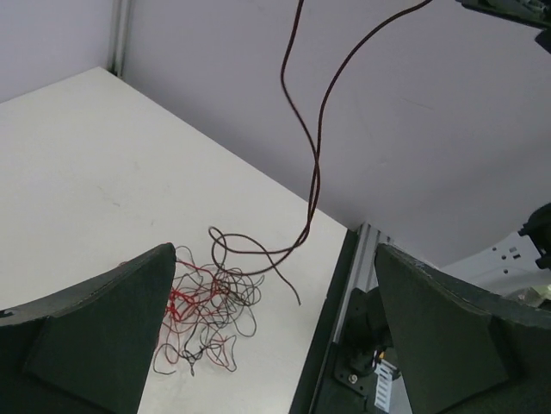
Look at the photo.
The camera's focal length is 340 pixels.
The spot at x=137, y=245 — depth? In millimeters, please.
558
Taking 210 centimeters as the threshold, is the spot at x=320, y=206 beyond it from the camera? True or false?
false
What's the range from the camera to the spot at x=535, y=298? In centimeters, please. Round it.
41
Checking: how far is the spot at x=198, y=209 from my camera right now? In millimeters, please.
660
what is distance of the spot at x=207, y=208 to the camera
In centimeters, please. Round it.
67
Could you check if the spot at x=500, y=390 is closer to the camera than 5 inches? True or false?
true
